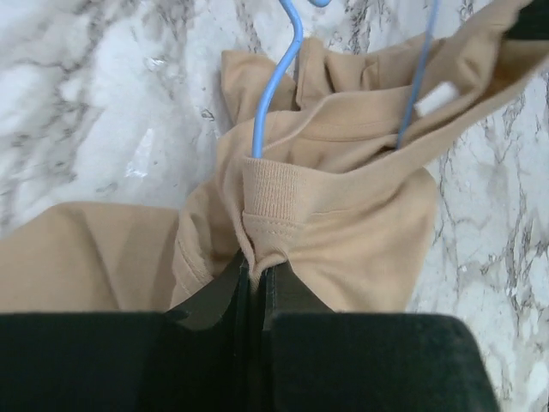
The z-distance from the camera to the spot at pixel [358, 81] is 0.26 metres.
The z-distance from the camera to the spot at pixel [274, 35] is 0.25 metres.
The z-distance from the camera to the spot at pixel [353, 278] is 0.18 metres.
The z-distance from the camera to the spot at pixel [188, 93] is 0.22 metres.
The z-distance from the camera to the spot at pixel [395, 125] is 0.20 metres.
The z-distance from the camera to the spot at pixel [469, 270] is 0.31 metres.
